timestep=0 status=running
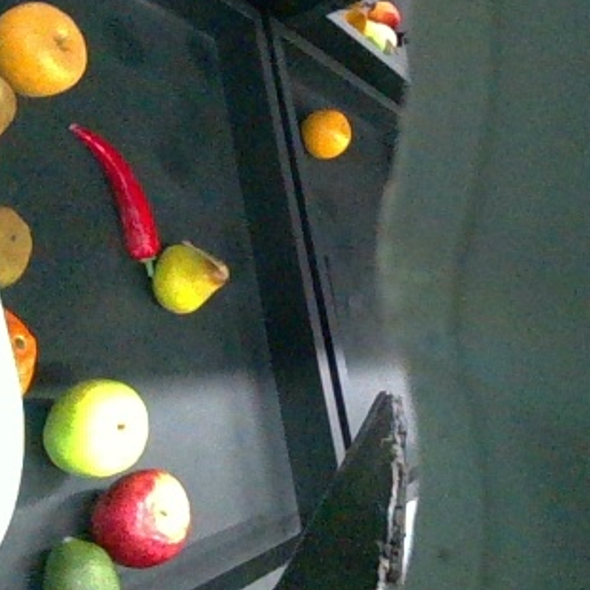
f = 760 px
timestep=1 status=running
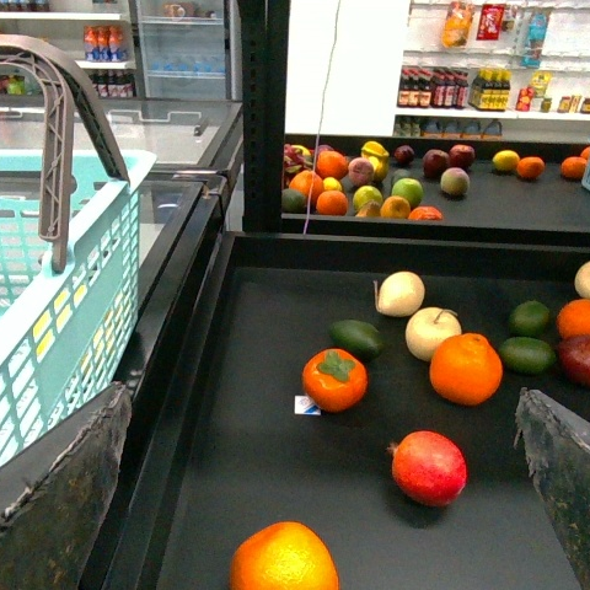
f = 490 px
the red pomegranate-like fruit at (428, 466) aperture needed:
3 inches
